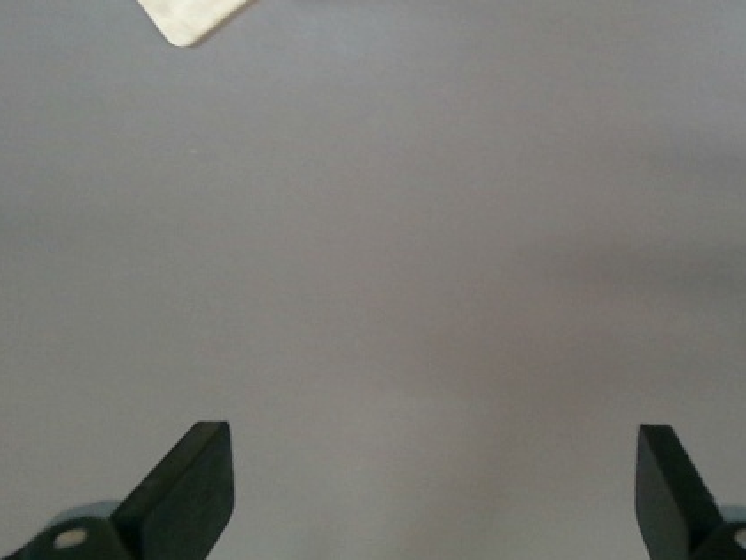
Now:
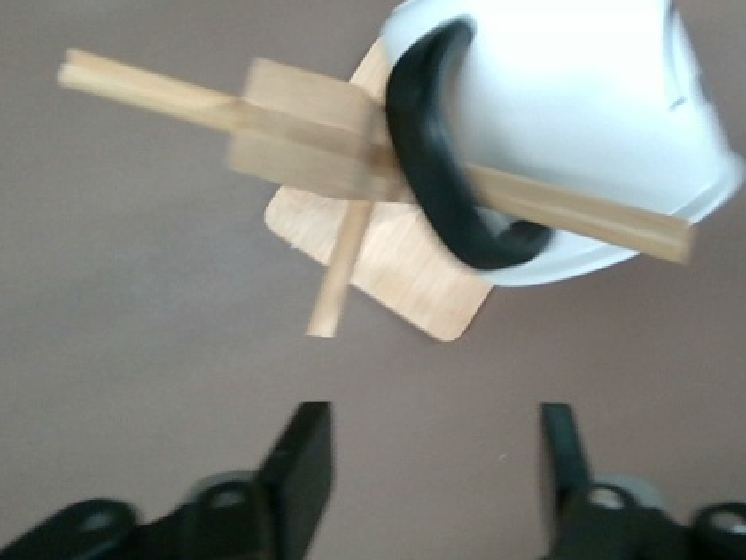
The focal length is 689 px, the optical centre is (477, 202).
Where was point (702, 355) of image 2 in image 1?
[368, 136]
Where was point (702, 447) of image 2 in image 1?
[343, 204]
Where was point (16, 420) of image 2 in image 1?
out of view
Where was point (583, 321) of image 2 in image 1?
[287, 74]
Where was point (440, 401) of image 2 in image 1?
[159, 91]
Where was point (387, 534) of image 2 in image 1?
[90, 173]
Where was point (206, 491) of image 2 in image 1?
on the gripper
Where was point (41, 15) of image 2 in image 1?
out of view
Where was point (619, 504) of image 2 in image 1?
on the gripper
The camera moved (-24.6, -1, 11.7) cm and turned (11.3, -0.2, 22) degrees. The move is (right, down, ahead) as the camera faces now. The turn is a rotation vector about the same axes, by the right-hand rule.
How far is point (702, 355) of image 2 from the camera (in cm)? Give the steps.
Same point in image 1: (368, 136)
Lens distortion: small
Corrected for the turn = (368, 136) rotated by (-11.3, 0.2, -22) degrees = (379, 315)
Parallax in x = 379 − 702 = -323 px
Pixels from centre = 379 − 477 = -98 px
Depth = (focal length × move right − pixels from centre × move ahead) / parallax = (689 × (-24.6) − (-98) × 11.7) / (-323) = (-16949.4 − (-1146.6)) / (-323) = -15802.8 / (-323) = 48.9 cm
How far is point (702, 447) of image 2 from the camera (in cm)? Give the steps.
Same point in image 1: (343, 204)
Lens distortion: small
Corrected for the turn = (343, 204) rotated by (-11.3, 0.2, -22) degrees = (379, 390)
Parallax in x = 379 − 702 = -323 px
Pixels from centre = 379 − 477 = -98 px
Depth = (focal length × move right − pixels from centre × move ahead) / parallax = (689 × (-24.6) − (-98) × 11.7) / (-323) = (-16949.4 − (-1146.6)) / (-323) = -15802.8 / (-323) = 48.9 cm
